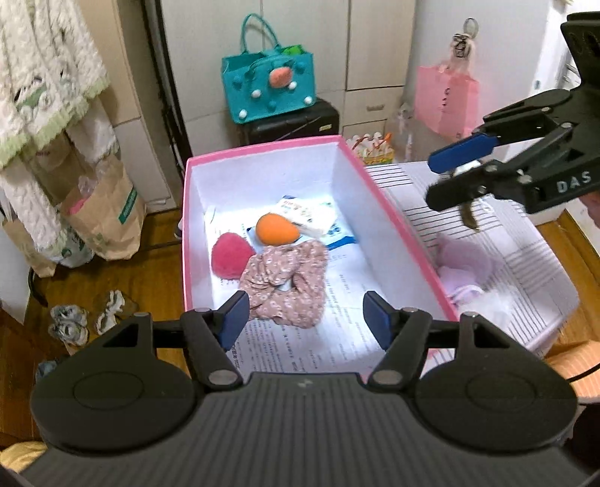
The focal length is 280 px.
If I'm looking through this camera, how far away is the spot at (129, 47)?
About 73.3 cm.
Looking at this photo, what's the depth of the spot at (377, 213)?
About 29.9 cm.
Which has the lower depth value, the spot at (158, 102) or the spot at (158, 49)?
Going with the spot at (158, 49).
Can you estimate how far the spot at (426, 109) is from the spot at (216, 197)?
Best guess: 101.4 cm.
the camera and the spot at (159, 183) more than 48 cm apart?
yes
please estimate depth for the spot at (426, 109)
Around 101.3 cm.
